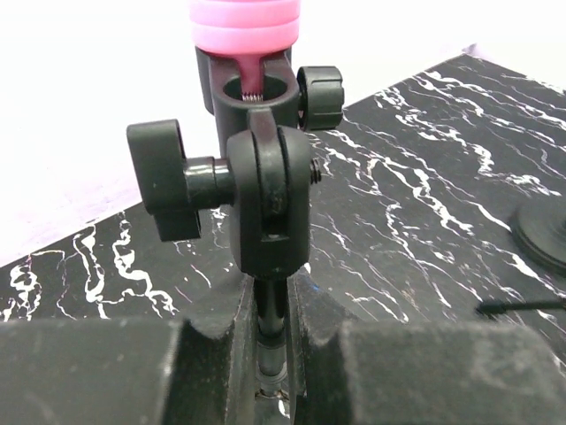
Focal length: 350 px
What's the camera's distance to the stand @ (x=270, y=208)? Give it in mm.

Approximately 76 mm.

From the camera, how far is the surface at (x=515, y=147)? Give it in mm.

Approximately 488 mm.

Depth estimate for the surface at (x=286, y=259), please. Give it in mm.

Approximately 86 mm.

